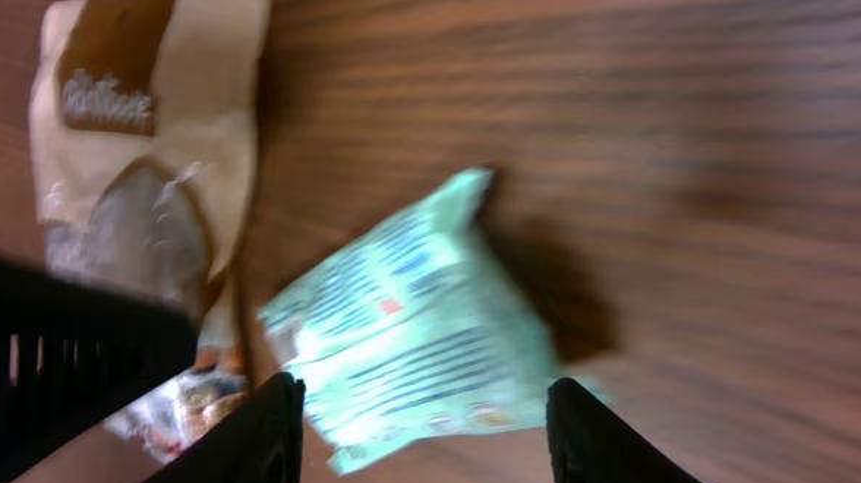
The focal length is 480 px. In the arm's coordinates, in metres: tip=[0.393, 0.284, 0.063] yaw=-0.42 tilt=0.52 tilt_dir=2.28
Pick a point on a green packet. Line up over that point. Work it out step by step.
Green packet: pixel (407, 332)
Going straight down, the gripper lands at: (507, 324)
Gap right in the image ≈ -0.033 m
Gap up in the image ≈ -0.010 m
Image right, in the arm's axes = (cos(yaw), sin(yaw)) = (cos(-0.42), sin(-0.42)) = (0.913, -0.408)
Image up, in the arm's axes = (-sin(yaw), cos(yaw)) = (0.408, 0.913)
Move = gap right · image right + gap up · image up = -0.033 · (0.913, -0.408) + (-0.010) · (0.408, 0.913) = (-0.034, 0.004) m
Target = tip + move = (0.393, 0.284) + (-0.034, 0.004) = (0.359, 0.288) m
Distance to move = √((-0.034)² + 0.004²) = 0.034 m
Lined up before moving (within 0.02 m)? 0.034 ≥ 0.02, so no
